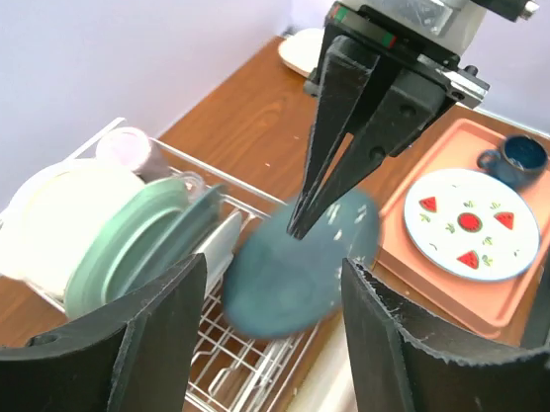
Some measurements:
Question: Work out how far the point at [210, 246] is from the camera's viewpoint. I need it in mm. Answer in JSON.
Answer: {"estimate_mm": 402}

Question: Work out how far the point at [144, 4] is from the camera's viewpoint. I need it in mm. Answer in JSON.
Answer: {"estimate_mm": 609}

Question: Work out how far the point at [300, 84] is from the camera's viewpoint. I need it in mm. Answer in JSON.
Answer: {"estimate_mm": 835}

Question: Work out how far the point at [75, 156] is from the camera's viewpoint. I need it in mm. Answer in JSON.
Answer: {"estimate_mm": 629}

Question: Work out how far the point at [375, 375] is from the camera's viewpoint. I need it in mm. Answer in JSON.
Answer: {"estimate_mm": 88}

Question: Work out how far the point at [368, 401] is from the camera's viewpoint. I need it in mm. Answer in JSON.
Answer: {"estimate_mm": 94}

